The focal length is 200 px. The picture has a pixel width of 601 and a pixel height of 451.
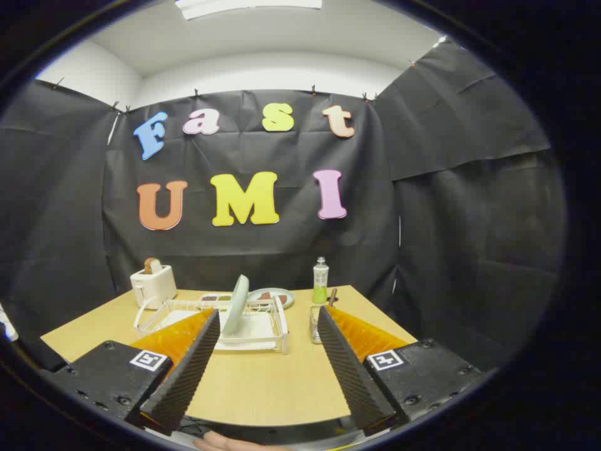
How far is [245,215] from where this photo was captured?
1.017 m

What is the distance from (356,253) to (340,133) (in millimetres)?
831

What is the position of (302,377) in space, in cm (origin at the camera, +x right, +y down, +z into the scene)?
(2.1, 37.5, 31.4)

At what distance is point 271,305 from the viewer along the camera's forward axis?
26.36 inches

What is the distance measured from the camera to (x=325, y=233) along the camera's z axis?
1088 mm

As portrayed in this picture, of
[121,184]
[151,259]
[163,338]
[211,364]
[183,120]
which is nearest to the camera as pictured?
[163,338]

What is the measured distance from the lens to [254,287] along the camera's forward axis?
3.317 ft

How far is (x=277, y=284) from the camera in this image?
3.389ft

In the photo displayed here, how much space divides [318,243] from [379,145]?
2.686 ft

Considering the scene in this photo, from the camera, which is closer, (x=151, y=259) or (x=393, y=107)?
(x=151, y=259)

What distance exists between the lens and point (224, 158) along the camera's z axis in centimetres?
99.6

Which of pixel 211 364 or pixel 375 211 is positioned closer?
pixel 211 364

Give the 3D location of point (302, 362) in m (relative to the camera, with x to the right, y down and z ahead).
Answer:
(0.020, 0.374, 0.376)

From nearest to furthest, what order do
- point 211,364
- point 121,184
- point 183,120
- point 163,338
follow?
point 163,338 → point 211,364 → point 121,184 → point 183,120

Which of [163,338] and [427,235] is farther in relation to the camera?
[427,235]

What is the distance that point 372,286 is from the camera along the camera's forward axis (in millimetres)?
1111

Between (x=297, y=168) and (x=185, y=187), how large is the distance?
62.9 cm

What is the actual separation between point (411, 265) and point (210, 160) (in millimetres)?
1306

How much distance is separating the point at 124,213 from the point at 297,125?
1213mm

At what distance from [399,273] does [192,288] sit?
1.216m

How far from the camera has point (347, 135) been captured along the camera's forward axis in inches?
43.97

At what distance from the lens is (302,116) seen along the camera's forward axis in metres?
1.092

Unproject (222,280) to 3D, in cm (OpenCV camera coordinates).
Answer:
(-40.7, 33.6, 97.9)
